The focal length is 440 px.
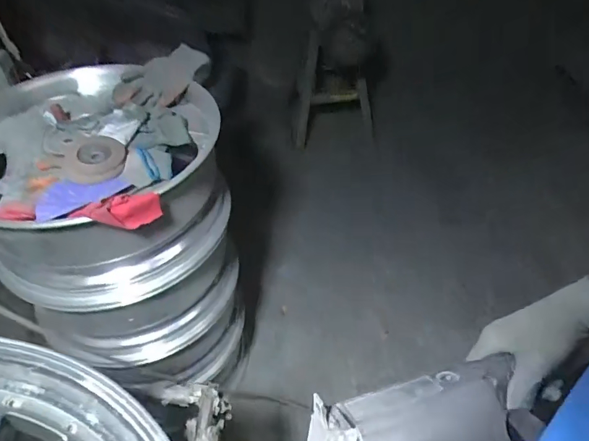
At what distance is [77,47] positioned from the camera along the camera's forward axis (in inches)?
53.23

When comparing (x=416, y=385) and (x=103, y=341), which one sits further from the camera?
(x=103, y=341)

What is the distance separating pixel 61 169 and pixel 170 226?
0.20 metres

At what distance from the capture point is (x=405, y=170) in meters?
1.72

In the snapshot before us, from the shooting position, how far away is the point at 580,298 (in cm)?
46.2

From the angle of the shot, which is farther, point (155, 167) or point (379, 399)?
point (155, 167)

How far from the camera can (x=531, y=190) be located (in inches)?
72.07

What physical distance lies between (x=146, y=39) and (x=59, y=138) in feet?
2.23

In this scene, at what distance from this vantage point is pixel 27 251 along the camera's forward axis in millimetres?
722

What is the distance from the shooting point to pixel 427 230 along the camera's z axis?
1.80 meters

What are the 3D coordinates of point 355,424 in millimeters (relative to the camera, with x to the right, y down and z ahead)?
(61, 203, 438)

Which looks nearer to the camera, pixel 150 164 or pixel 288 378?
pixel 150 164

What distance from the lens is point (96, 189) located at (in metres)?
0.70

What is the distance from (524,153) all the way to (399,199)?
54.7 cm

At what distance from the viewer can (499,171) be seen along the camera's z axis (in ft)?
5.77

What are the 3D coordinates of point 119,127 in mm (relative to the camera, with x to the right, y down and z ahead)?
(-313, -167, 778)

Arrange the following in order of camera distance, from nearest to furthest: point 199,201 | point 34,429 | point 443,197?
point 34,429
point 199,201
point 443,197

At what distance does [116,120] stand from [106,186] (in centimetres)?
15.6

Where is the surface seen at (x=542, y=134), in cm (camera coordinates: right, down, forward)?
(97.7, -34.1, 171.8)

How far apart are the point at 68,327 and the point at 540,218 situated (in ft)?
5.92

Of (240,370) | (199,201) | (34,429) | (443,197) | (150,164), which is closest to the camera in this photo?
(34,429)

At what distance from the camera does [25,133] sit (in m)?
0.81

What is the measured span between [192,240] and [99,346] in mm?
311
